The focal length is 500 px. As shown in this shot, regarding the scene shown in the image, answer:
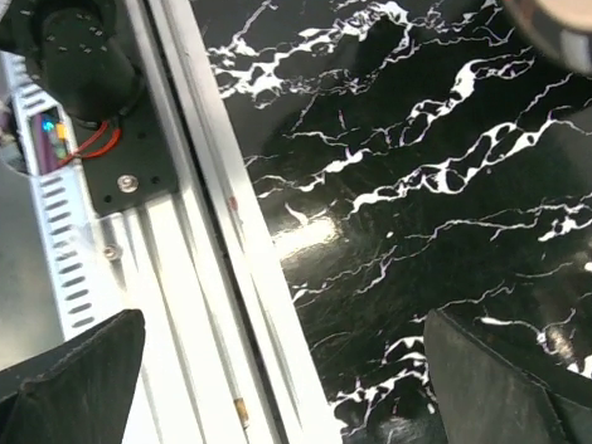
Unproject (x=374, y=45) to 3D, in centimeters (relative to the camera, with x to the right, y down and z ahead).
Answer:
(6.1, -13.6, 39.3)

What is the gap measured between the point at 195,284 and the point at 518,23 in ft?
0.881

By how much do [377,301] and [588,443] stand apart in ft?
0.903

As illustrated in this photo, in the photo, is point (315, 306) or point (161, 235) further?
point (161, 235)

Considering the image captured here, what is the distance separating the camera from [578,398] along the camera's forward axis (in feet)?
0.259

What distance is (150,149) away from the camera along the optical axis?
38.6 cm

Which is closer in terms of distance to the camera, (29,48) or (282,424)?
(29,48)

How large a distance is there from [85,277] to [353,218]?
8.24 inches

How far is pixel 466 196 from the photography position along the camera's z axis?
0.352 metres

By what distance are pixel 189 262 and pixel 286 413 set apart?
0.130 meters

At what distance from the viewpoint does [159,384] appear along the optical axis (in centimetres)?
34.5

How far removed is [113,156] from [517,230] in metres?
0.304

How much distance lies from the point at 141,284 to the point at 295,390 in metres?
0.139

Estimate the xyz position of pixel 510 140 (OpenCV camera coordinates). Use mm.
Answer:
(153, -58, 359)

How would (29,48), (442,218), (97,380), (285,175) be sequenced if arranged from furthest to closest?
(285,175)
(442,218)
(29,48)
(97,380)

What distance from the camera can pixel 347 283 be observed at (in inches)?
13.65

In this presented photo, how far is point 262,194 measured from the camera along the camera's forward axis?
1.225 feet

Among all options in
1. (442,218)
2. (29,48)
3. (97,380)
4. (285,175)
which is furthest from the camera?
(285,175)

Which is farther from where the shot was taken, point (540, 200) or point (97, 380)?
point (540, 200)

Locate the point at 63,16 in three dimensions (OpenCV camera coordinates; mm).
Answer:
(-131, -115, 282)

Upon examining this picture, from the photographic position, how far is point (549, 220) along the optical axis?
340 mm

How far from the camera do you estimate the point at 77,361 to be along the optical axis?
10.1 cm

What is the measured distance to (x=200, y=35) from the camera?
0.418m
